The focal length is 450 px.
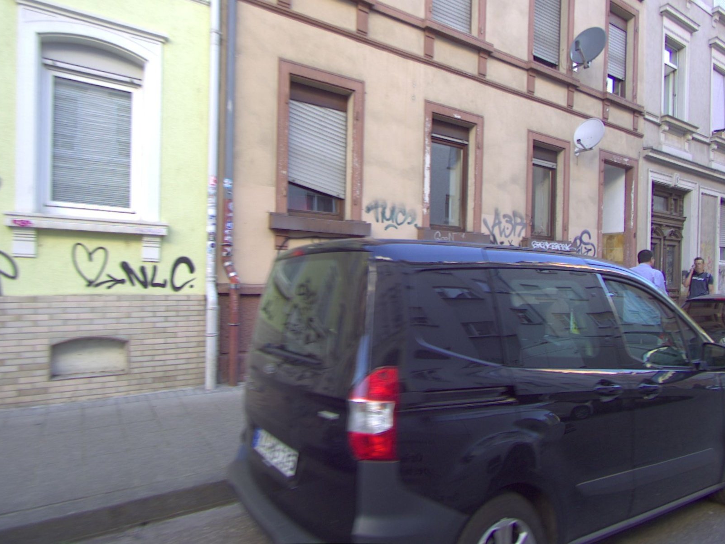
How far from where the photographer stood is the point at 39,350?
14.0ft

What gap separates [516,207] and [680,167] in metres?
6.58

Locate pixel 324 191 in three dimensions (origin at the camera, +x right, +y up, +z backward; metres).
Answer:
(-0.55, 1.11, -6.38)

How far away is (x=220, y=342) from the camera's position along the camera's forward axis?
5.33 meters

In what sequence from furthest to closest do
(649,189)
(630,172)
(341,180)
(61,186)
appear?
1. (649,189)
2. (630,172)
3. (341,180)
4. (61,186)

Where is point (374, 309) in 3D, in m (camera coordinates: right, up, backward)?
(0.05, -0.15, -1.82)

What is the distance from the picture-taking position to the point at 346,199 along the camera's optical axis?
644 centimetres

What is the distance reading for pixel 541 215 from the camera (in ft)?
31.6

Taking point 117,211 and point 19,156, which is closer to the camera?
point 19,156

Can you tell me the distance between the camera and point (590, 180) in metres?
9.81

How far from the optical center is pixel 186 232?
17.0ft

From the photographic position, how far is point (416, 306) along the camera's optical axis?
1.89 meters

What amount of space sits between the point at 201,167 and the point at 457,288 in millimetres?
4172

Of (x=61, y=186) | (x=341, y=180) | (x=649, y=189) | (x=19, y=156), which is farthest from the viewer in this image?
(x=649, y=189)

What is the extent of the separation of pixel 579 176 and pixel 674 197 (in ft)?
15.1

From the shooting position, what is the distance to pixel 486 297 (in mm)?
2155

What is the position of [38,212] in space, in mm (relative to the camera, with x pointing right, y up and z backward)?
(-3226, 573, -4289)

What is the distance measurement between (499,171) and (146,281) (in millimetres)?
6212

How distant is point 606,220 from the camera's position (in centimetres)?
1106

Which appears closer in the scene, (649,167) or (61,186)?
(61,186)

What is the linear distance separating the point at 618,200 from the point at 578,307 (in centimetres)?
993

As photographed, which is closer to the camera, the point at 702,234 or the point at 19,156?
the point at 19,156

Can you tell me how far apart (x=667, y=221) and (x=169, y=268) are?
1252cm
